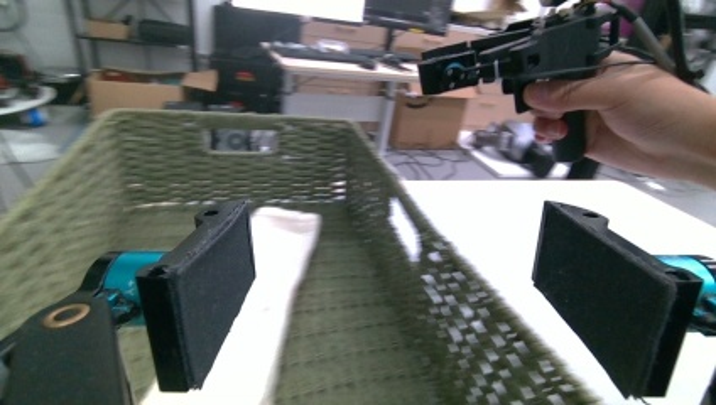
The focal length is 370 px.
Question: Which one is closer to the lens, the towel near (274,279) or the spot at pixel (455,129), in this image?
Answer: Looking at the towel near (274,279) and the spot at pixel (455,129), the camera sits closer to the towel near (274,279).

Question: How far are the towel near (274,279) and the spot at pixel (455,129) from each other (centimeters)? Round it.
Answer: The distance separating the towel near (274,279) and the spot at pixel (455,129) is roughly 262cm.

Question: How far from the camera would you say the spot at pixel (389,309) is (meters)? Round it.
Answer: The spot at pixel (389,309) sits 0.33m from the camera.

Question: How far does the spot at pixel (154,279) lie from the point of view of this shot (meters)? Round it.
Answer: From the lens, the spot at pixel (154,279) is about 0.06m away.

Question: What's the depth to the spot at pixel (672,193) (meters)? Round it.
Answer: In camera coordinates, the spot at pixel (672,193) has a depth of 2.69m.

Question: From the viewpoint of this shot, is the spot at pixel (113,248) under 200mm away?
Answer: no

